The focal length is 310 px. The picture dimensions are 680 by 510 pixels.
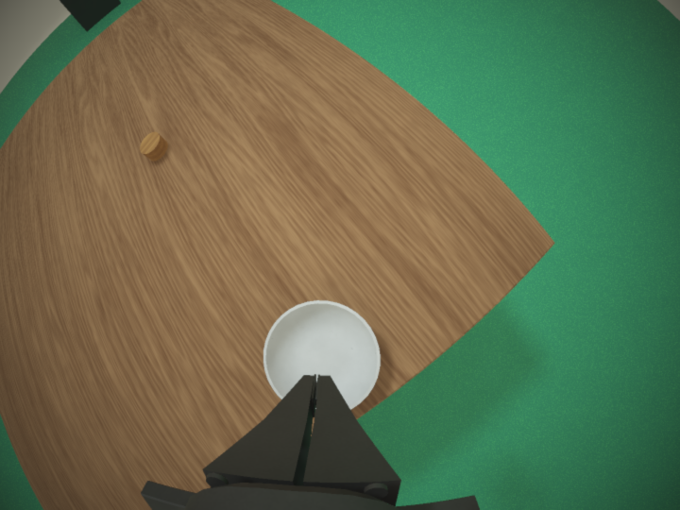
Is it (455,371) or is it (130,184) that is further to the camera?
(455,371)

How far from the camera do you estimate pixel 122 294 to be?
1.266ft

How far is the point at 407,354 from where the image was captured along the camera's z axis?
330 mm

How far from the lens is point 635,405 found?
725mm

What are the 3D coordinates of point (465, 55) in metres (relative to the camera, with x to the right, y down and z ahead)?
(0.556, -0.888, 1.123)

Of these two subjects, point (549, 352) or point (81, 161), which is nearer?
point (81, 161)

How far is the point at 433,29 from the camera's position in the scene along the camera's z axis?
1.177 m

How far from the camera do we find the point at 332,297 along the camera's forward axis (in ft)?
1.158

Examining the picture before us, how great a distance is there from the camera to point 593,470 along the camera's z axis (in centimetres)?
69.6

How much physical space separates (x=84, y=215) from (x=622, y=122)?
6.507 ft

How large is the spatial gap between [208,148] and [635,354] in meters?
1.464

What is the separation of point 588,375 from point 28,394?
5.140 feet

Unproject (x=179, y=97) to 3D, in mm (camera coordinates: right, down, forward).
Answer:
(-283, -278, 458)

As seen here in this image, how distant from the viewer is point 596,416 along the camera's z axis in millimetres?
751

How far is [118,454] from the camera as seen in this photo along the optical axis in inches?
13.03

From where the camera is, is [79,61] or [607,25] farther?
[607,25]

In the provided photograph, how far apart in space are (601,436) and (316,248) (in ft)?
4.079

